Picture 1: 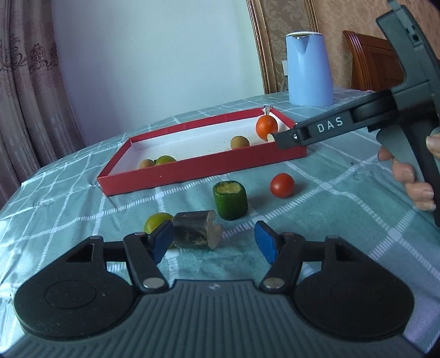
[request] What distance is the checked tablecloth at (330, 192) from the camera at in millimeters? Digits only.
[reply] 198
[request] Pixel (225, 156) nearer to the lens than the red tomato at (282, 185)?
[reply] No.
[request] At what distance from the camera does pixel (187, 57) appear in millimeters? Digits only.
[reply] 1043
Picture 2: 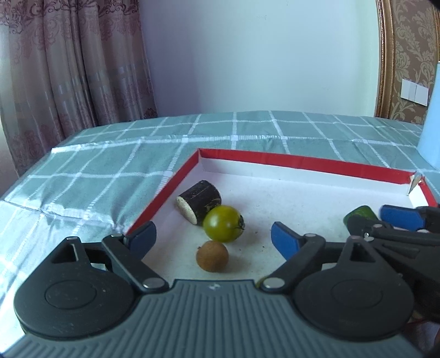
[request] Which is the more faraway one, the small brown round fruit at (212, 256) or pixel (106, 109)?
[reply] pixel (106, 109)
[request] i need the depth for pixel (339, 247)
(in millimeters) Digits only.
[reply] 81
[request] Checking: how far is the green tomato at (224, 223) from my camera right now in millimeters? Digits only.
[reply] 170
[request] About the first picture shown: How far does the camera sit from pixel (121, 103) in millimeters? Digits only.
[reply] 1129
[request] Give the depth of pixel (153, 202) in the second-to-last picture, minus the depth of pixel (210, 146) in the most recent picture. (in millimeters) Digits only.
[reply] -97
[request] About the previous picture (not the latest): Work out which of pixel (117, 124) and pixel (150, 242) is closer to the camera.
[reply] pixel (150, 242)
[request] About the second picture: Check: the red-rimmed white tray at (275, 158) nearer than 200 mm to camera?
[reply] No.
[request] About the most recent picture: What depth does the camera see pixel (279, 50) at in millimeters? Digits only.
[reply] 804
